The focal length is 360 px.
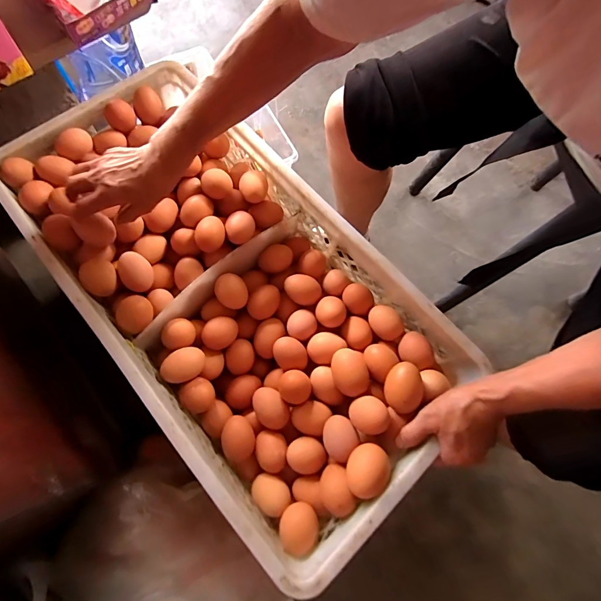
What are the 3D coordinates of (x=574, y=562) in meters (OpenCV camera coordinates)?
(0.480, 0.458, 0.724)

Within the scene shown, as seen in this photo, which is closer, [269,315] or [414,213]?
[269,315]

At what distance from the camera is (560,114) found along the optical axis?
0.861 feet

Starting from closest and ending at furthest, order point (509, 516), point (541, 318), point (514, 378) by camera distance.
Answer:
point (514, 378), point (509, 516), point (541, 318)

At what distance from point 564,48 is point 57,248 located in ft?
1.763

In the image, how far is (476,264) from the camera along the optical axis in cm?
84.9

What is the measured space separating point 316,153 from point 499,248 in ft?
1.601

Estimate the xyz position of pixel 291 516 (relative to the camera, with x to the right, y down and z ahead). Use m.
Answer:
(-0.013, 0.236, 0.423)

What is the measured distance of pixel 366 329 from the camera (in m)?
0.504

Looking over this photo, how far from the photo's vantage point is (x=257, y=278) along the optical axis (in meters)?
0.538

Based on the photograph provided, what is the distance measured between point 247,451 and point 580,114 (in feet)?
1.489

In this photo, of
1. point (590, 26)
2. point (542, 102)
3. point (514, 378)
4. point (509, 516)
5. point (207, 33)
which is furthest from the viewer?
point (207, 33)

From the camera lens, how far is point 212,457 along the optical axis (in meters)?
0.446

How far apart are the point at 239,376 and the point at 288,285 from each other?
14.5 cm

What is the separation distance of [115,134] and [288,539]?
1.866 ft

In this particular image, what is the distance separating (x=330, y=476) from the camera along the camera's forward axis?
0.431 m

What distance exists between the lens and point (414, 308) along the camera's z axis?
47.9 centimetres

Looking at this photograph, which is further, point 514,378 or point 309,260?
point 309,260

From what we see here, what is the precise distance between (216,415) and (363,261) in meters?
0.283

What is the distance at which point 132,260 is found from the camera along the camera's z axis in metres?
0.469

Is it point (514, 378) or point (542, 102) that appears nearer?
point (542, 102)

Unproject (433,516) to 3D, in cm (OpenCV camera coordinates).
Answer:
(25.1, 40.9, 75.7)

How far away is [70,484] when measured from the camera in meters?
0.375
